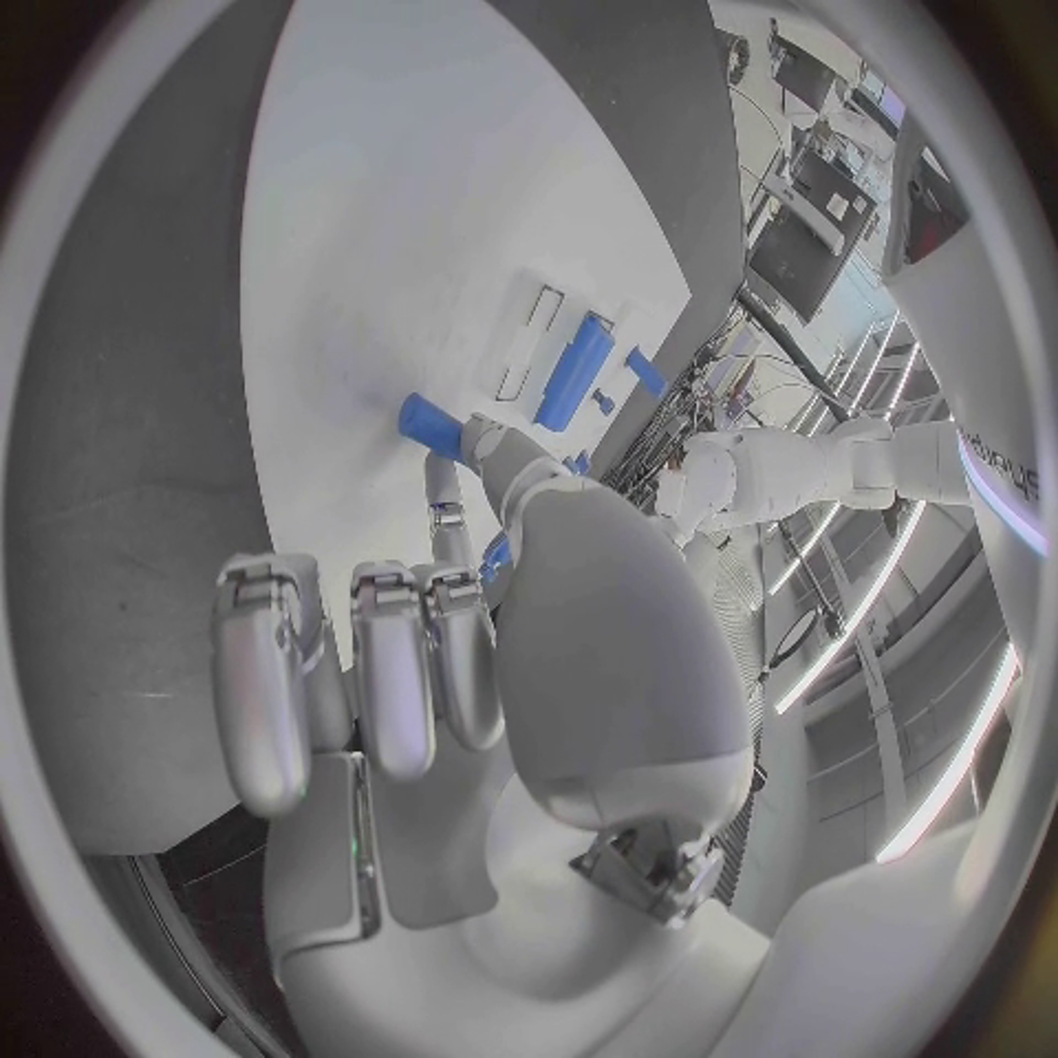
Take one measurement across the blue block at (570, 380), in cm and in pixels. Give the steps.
True size ~ 6.3 cm
Endpoints: (545, 427), (601, 325)
Apparent size = sqrt((601 - 545)**2 + (427 - 325)**2) = 116 px
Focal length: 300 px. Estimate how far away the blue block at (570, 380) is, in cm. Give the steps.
Distance from the camera = focal length * true size / apparent size = 300 * 6.3 / 116 = 16.3 cm
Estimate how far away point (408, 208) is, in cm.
7.0
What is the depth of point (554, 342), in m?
0.169
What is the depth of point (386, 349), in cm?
10.0
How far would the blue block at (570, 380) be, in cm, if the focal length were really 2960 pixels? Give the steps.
Distance from the camera = focal length * true size / apparent size = 2960 * 6.3 / 116 = 160.8 cm
